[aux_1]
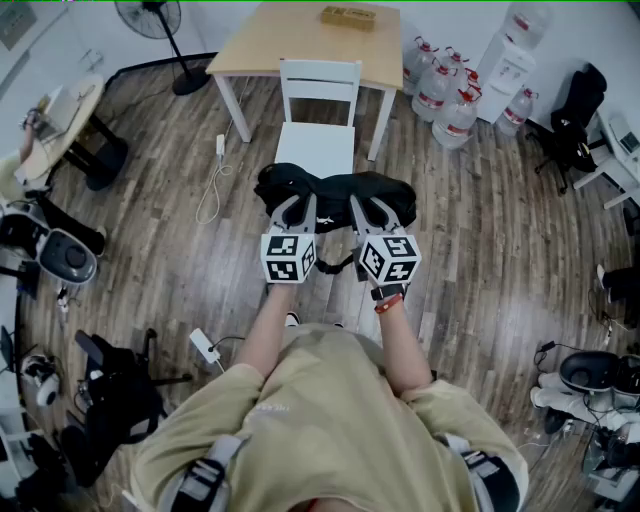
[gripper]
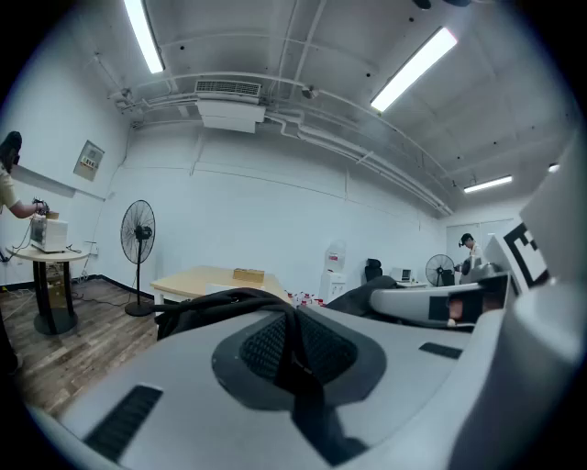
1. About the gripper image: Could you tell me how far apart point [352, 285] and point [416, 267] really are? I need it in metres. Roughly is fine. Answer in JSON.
{"answer_m": 2.2}
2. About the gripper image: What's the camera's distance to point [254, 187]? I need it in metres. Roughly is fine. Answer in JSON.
{"answer_m": 2.0}
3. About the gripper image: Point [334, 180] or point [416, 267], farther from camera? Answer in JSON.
{"answer": "point [416, 267]"}
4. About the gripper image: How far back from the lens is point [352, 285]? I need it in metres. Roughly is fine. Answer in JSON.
{"answer_m": 2.3}
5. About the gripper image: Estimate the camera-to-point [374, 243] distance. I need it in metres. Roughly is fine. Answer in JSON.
{"answer_m": 2.5}
